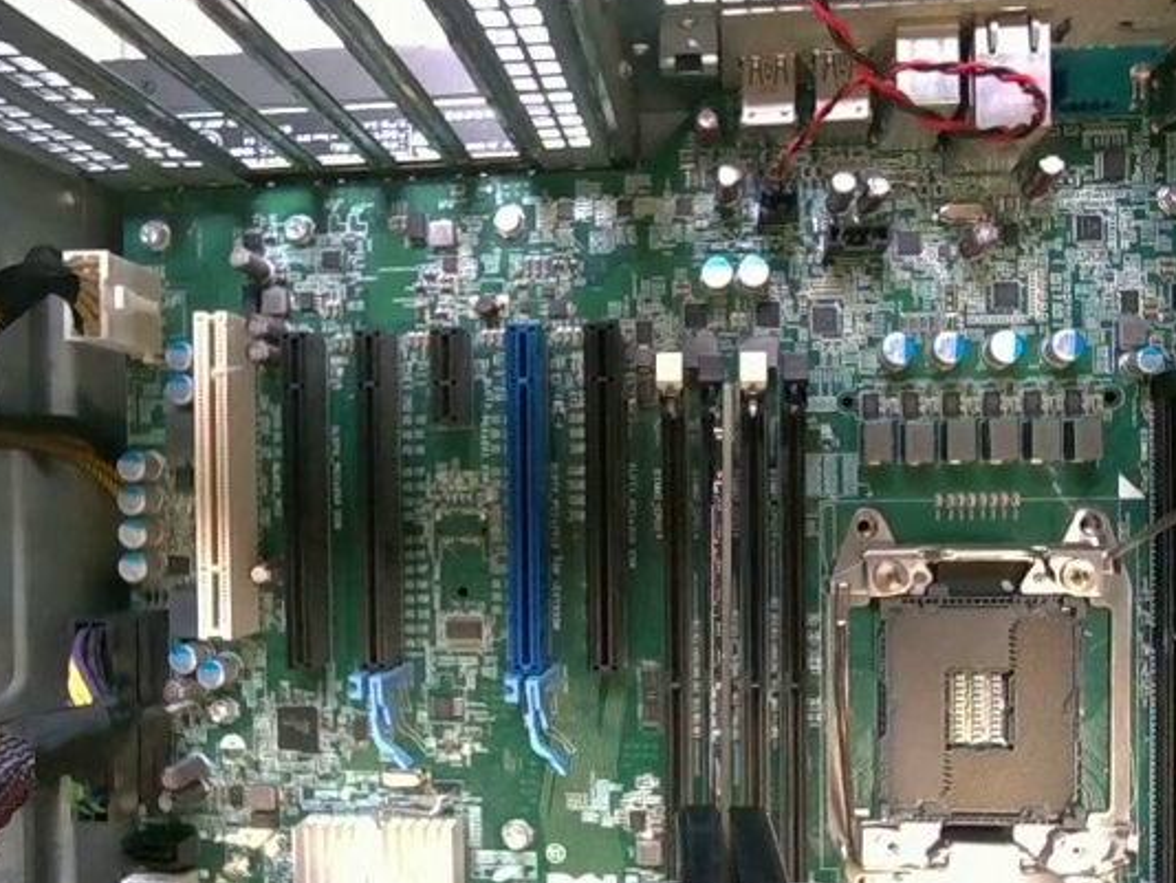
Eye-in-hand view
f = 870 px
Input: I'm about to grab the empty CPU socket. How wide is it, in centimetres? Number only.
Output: 4.8
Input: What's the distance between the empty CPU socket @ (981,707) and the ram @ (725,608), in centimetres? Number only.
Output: 7.1
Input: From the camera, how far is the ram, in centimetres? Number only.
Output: 22.1
